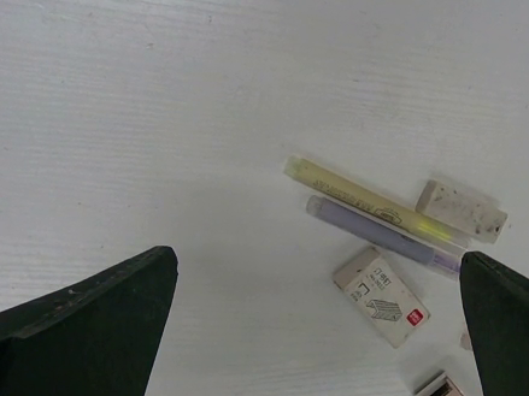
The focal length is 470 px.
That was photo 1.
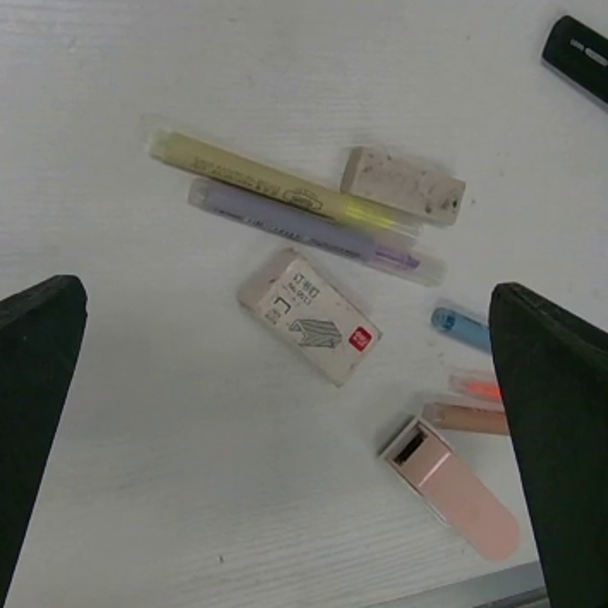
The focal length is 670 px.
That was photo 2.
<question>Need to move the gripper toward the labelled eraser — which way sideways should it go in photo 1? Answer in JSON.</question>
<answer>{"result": "right"}</answer>
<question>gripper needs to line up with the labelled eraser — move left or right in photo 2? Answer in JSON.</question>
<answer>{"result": "right"}</answer>
